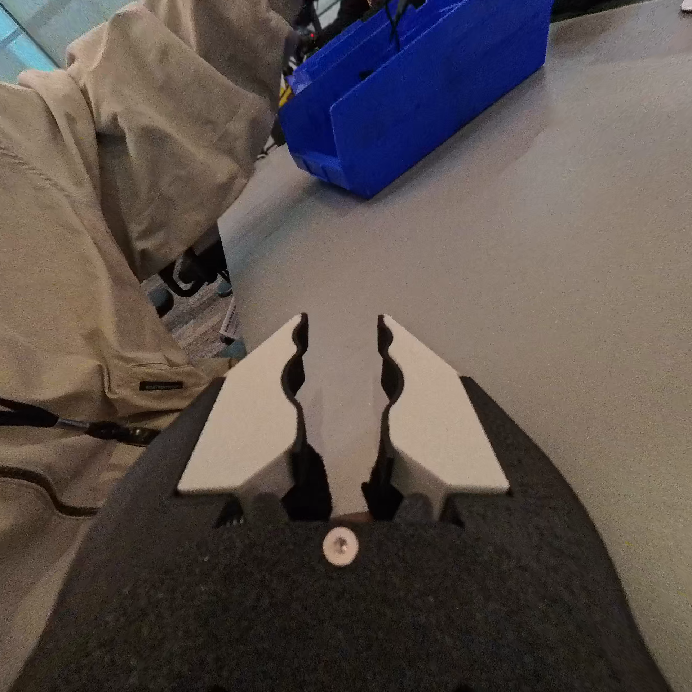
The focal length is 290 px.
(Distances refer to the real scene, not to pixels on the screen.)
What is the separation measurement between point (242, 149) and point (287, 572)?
419 millimetres

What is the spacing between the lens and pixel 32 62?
329.9 centimetres

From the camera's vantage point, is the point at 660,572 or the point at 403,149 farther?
the point at 403,149

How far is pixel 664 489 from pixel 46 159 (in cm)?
47.4

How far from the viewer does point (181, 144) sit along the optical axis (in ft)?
1.035

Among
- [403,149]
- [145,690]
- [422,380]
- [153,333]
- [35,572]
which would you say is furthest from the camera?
[403,149]

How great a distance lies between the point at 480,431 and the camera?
2.94 inches

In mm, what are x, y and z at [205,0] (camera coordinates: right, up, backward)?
(-133, 328, -276)

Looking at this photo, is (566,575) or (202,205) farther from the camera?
(202,205)

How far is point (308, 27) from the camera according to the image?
2852 millimetres

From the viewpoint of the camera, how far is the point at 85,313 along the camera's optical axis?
0.828 ft

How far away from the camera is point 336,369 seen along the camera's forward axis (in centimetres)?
22.1

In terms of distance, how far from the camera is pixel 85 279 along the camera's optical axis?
259mm

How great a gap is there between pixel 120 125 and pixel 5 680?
0.426 m

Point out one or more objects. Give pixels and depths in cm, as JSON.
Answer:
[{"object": "grey table", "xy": [524, 262], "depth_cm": 19.9}]

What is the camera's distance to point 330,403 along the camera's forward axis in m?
0.205

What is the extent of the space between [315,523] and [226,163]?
0.405 m

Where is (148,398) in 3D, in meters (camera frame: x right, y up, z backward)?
(-0.175, -0.046, -0.258)
